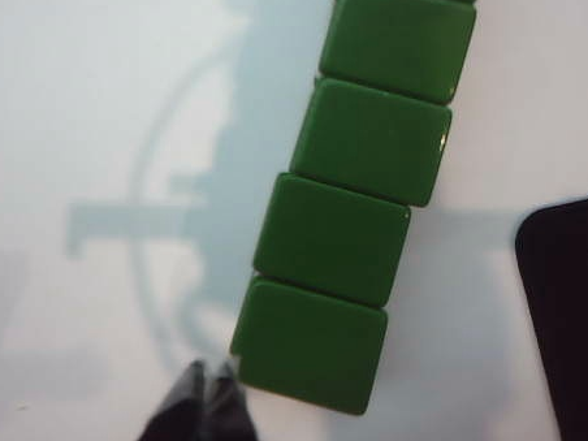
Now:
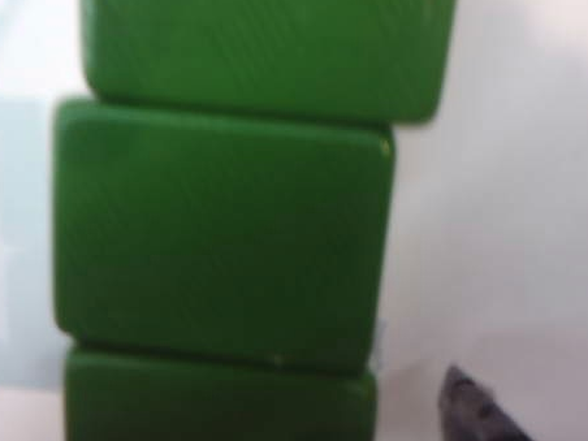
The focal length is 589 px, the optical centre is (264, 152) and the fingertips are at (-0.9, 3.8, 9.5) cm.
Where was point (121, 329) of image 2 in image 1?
[283, 271]
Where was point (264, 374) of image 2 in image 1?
[339, 301]
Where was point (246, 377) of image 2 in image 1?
[331, 301]
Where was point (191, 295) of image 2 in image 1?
[316, 260]
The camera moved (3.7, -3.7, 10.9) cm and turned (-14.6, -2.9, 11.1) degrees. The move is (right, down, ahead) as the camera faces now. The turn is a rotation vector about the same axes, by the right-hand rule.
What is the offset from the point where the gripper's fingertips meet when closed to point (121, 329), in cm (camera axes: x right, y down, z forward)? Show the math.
Same point in image 1: (283, 271)
Lens distortion: small
Corrected for the turn = (283, 271) rotated by (14.6, 2.9, -11.1) degrees = (320, 112)
Parallax in y = 112 - 329 = -217 px
Pixels from centre = 112 - 152 = -40 px
Depth = (focal length * move down - pixels from centre * move ahead) / parallax = (589 * (-3.7) - (-40) * 10.9) / (-217) = (-2179.3 - (-436)) / (-217) = -1743.3 / (-217) = 8.0 cm
Right of the camera = (x - centre x) * depth / focal length = (121 - 264) * 8.0 / 589 = -1.9 cm
Down from the camera = (y - centre y) * depth / focal length = (329 - 152) * 8.0 / 589 = 2.4 cm
Offset = (right, down, depth) - fingertips = (-1.9, 2.4, 8.0) - (-0.9, 3.8, 9.5) = (-1.0, -1.4, -1.5) cm
Is that point where the fingertips would close? no
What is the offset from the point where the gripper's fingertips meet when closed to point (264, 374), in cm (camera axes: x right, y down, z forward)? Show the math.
Same point in image 1: (339, 301)
Lens distortion: small
Corrected for the turn = (339, 301) rotated by (14.6, 2.9, -11.1) degrees = (379, 130)
Parallax in y = 130 - 374 = -244 px
Pixels from centre = 130 - 152 = -22 px
Depth = (focal length * move down - pixels from centre * move ahead) / parallax = (589 * (-3.7) - (-22) * 10.9) / (-244) = (-2179.3 - (-239.8)) / (-244) = -1939.5 / (-244) = 7.9 cm
Right of the camera = (x - centre x) * depth / focal length = (264 - 264) * 7.9 / 589 = 0.0 cm
Down from the camera = (y - centre y) * depth / focal length = (374 - 152) * 7.9 / 589 = 3.0 cm
Offset = (right, down, depth) - fingertips = (0.0, 3.0, 7.9) - (-0.9, 3.8, 9.5) = (0.9, -0.8, -1.6) cm
Is that point where the fingertips would close? maybe
